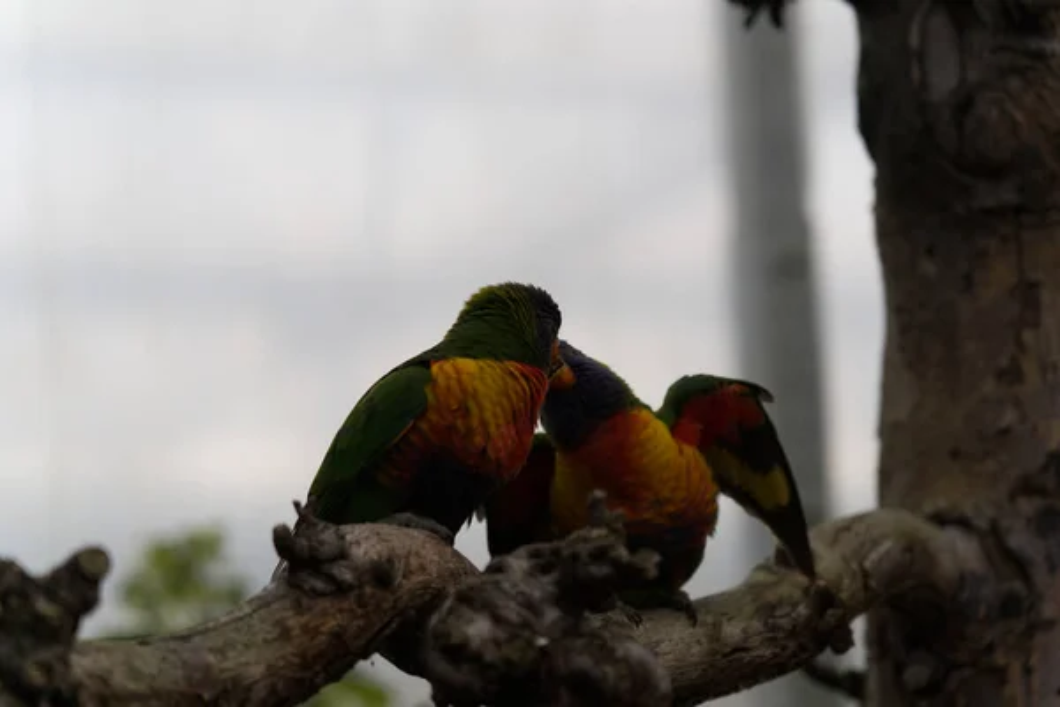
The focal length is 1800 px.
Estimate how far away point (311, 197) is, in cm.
149.1
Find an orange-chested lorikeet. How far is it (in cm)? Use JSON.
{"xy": [447, 418], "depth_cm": 91.6}
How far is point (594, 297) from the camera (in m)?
1.468
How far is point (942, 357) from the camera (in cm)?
120.4
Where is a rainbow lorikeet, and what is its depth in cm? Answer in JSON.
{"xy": [647, 455], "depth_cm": 105.0}
